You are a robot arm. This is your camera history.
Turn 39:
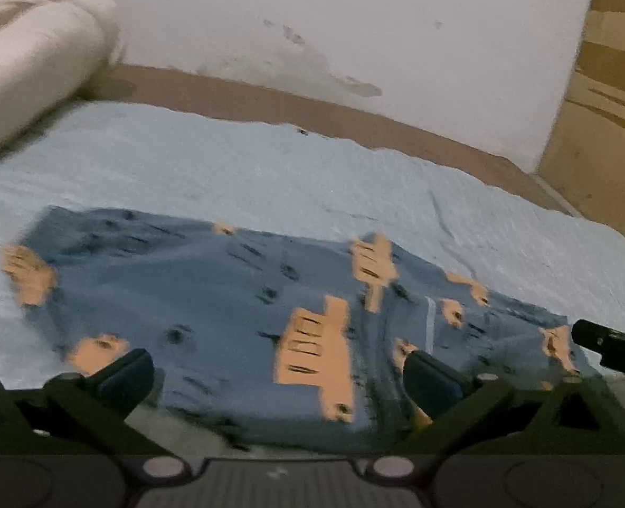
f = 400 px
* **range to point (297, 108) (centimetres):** 115.1
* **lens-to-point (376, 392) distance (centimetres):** 20.7
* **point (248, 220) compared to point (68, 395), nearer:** point (68, 395)
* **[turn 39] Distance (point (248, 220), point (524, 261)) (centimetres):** 34.2
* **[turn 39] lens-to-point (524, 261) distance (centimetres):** 44.8
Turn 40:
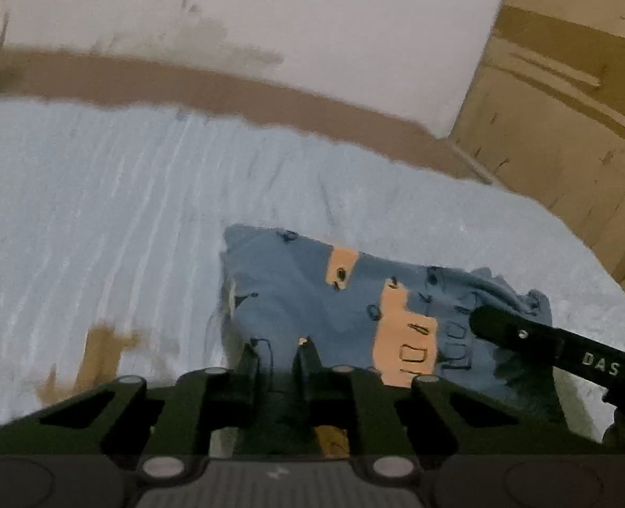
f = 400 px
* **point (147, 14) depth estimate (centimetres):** 108.7
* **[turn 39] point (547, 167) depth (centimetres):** 139.0
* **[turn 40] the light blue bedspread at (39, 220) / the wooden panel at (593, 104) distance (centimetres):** 124.3
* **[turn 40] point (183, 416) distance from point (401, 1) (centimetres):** 151.8
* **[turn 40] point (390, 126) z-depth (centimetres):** 125.3
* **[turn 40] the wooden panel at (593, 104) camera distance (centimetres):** 84.2
